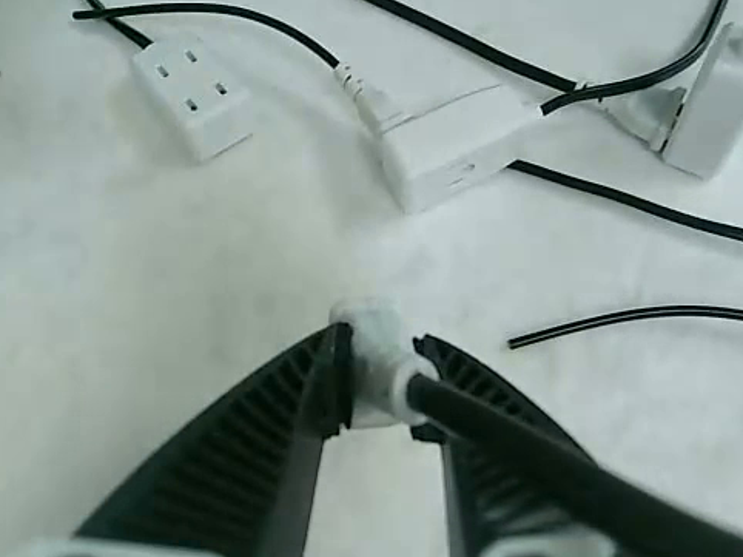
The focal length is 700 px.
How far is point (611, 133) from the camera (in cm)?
26.6
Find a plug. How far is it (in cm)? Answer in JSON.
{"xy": [207, 105], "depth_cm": 26.3}
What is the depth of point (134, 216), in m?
0.256
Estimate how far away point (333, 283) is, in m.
0.238
